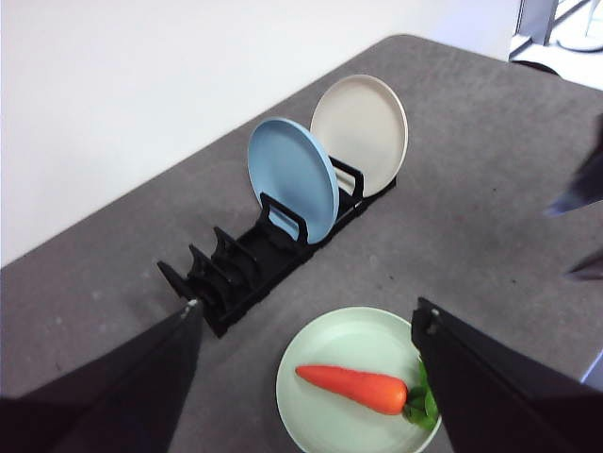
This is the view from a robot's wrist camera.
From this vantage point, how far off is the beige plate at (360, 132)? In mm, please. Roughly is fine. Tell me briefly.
About 731 mm from the camera.
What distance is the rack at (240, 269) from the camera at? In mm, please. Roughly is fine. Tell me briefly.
Approximately 633 mm.
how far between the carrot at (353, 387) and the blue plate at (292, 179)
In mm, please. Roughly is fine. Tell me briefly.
Roughly 319 mm in a straight line.
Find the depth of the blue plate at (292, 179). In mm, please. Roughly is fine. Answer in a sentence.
It's 668 mm away.
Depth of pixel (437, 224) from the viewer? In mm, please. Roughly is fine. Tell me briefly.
Somewhere near 687 mm.
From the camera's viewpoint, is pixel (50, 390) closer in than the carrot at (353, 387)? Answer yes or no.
Yes.
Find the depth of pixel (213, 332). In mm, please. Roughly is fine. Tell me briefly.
Somewhere near 615 mm.
